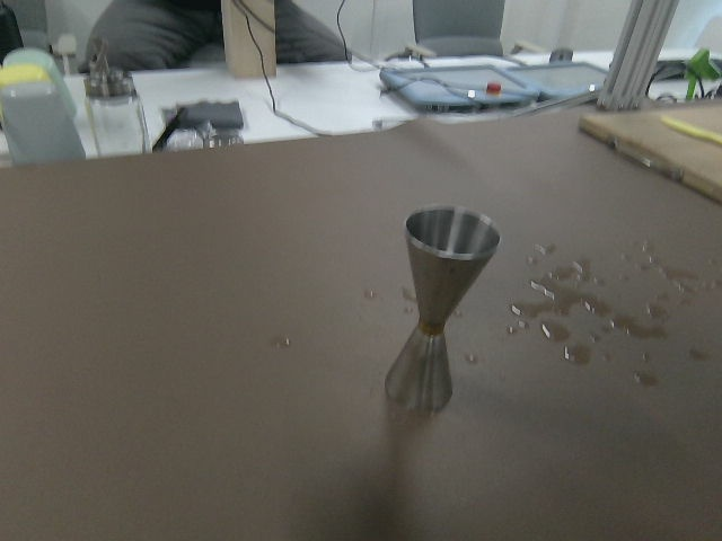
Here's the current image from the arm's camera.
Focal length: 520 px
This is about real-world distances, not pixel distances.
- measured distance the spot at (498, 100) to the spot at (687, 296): 74 cm
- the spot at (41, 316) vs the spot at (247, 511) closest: the spot at (247, 511)
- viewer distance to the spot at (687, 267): 45 cm
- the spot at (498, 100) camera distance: 106 cm
